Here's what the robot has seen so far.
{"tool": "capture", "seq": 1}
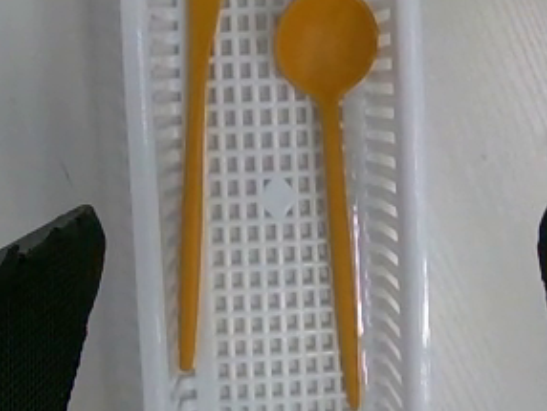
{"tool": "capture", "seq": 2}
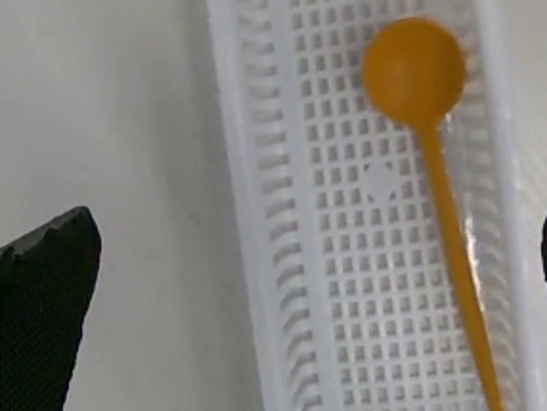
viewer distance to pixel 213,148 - 12.8 inches
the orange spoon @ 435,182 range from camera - 12.0 inches
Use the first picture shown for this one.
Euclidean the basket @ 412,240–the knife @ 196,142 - 3.7 inches
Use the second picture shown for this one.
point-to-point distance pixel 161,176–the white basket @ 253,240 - 2.4 inches
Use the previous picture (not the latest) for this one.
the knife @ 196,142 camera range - 11.9 inches
